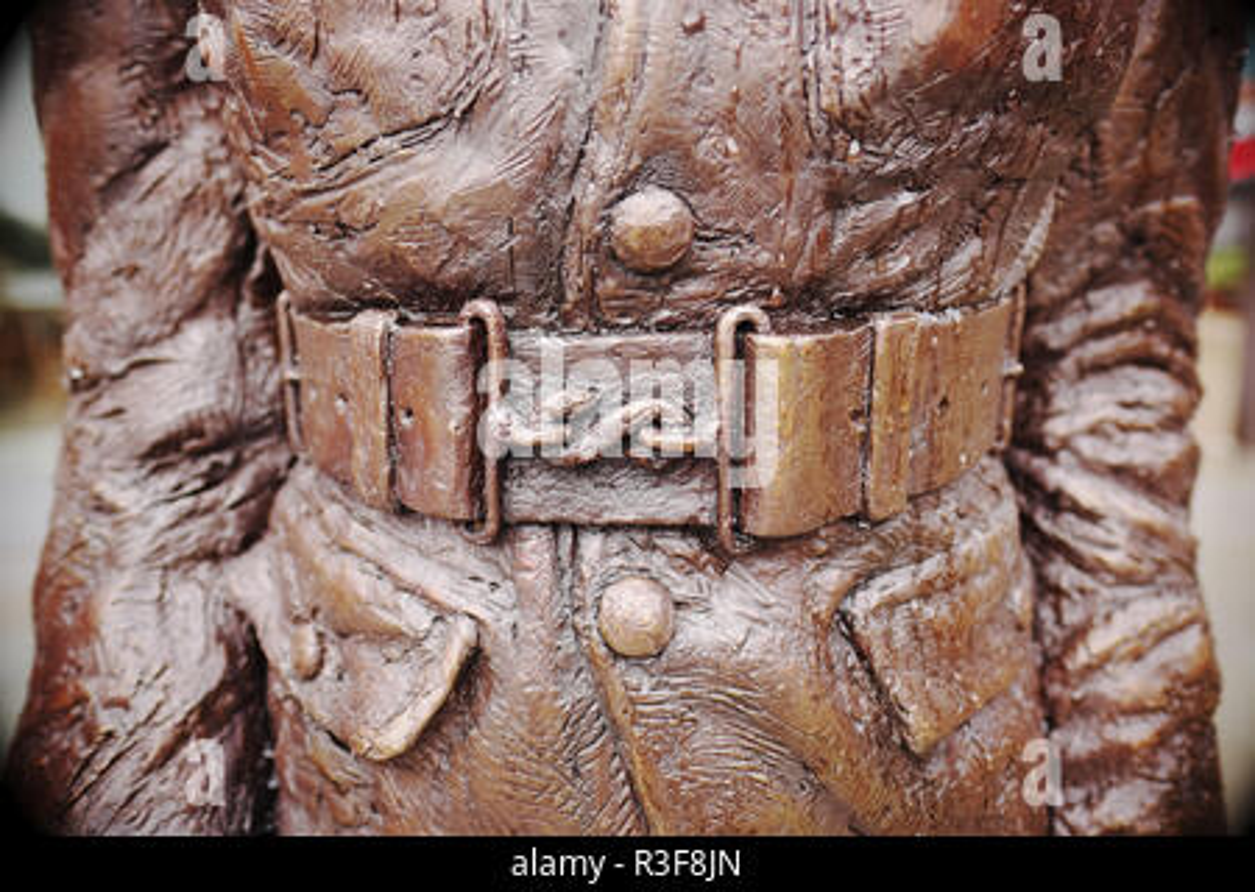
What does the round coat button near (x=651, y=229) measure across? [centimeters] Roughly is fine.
4
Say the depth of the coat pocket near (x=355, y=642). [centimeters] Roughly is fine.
69
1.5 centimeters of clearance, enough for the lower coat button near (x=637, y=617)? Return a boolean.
false
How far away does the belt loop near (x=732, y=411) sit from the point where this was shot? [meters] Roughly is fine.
0.62
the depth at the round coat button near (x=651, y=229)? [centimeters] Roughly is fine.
61
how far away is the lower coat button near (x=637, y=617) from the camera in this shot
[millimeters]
638
